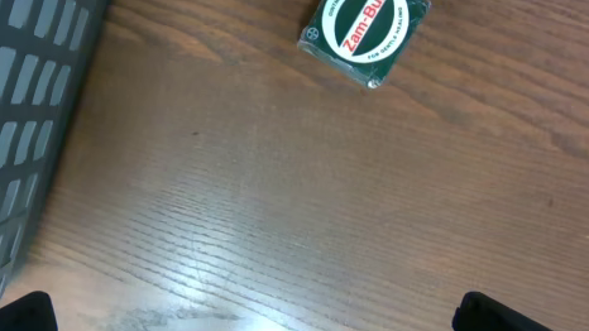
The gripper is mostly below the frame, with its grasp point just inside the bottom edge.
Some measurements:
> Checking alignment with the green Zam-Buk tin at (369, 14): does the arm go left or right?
right
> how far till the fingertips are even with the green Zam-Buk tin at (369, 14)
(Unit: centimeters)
~21.1 cm
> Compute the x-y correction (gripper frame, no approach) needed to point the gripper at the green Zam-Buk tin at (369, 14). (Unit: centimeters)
right: 7.7 cm and up: 4.8 cm
